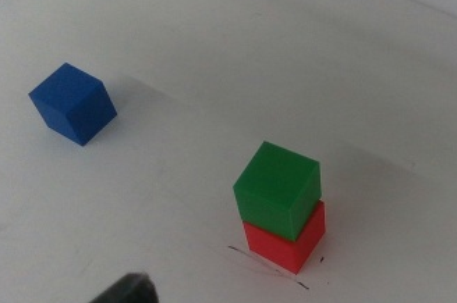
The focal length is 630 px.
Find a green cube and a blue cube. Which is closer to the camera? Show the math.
Green cube: at (277, 188), depth ≈ 47.0 cm
Blue cube: at (71, 103), depth ≈ 59.7 cm
Comparison: 47.0 < 59.7
Closer to the camera: green cube
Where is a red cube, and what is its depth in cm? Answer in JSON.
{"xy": [291, 253], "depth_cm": 51.3}
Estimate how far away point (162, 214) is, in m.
0.58
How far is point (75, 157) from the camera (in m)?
0.62
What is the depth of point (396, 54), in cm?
69.4
